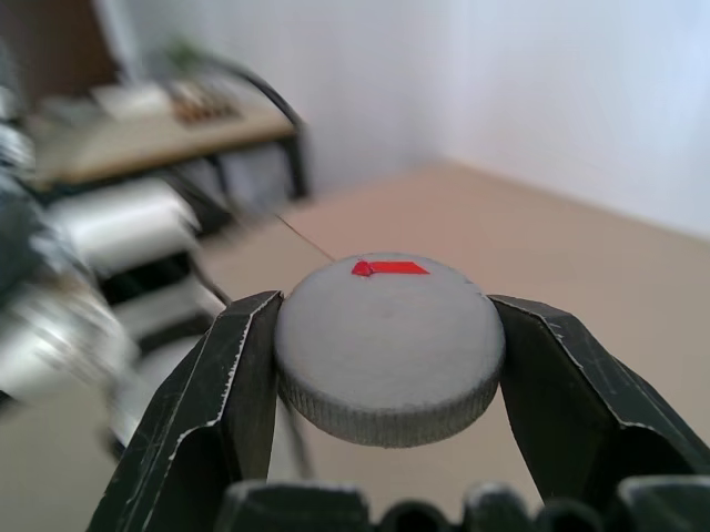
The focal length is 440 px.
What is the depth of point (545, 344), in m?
0.075
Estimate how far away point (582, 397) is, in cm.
6.4
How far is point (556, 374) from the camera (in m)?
0.071
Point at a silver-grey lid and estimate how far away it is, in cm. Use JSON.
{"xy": [387, 348], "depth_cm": 8.4}
